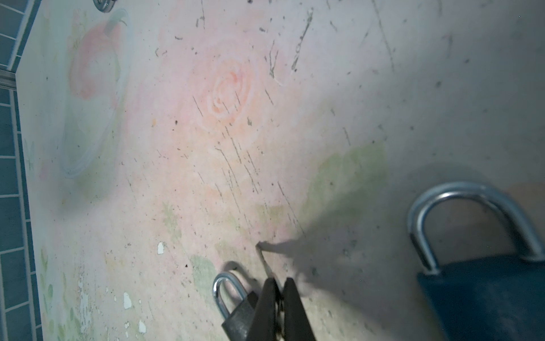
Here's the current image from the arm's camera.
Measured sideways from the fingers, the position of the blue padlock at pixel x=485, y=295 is 6.5 cm right.
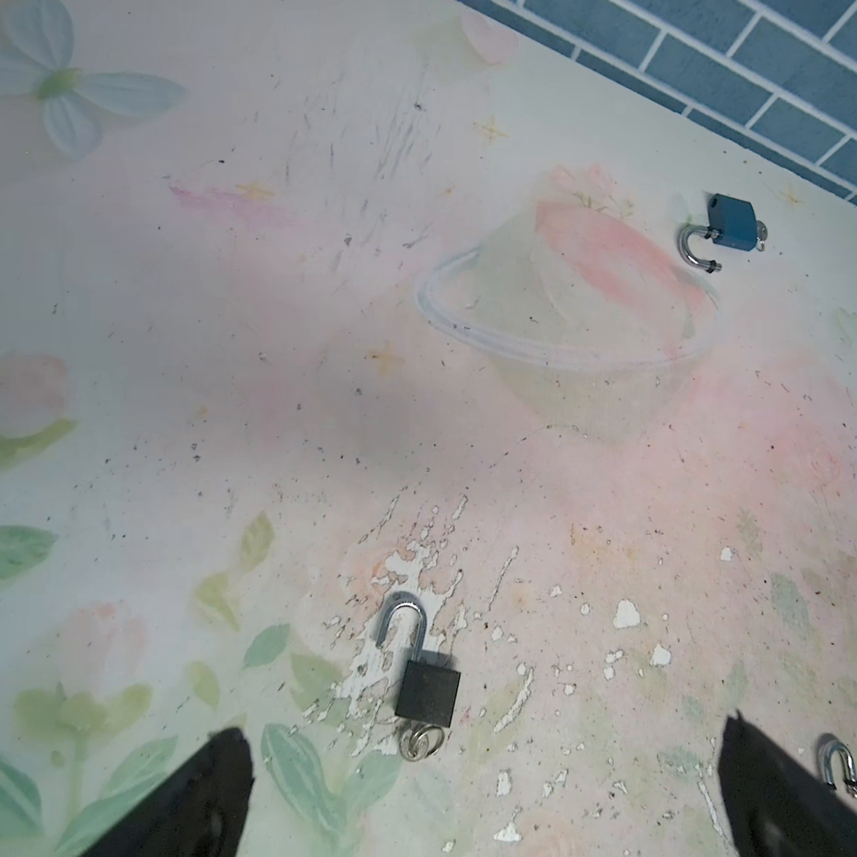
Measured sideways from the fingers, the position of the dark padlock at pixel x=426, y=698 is 2.9 cm left.
